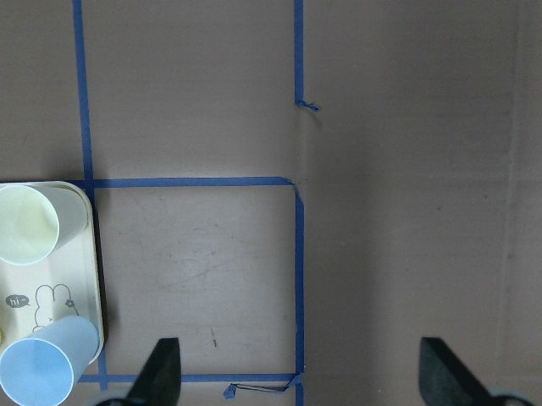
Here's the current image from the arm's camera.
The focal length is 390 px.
What move in the plane at right angles to the fingers makes the tool tip face the blue cup seen at (47, 369) head-on? Roughly is fine.
266 millimetres left / 157 millimetres down
is the gripper right of the pale green cup seen at (30, 225)
(Y/N)
Y
Would the hand remain short of the blue cup seen at (47, 369) following a 600 millimetres forward move along its axis? (Y/N)
N
vertical gripper-frame offset to the pale green cup seen at (30, 225)? Roughly is fine.
2 millimetres up
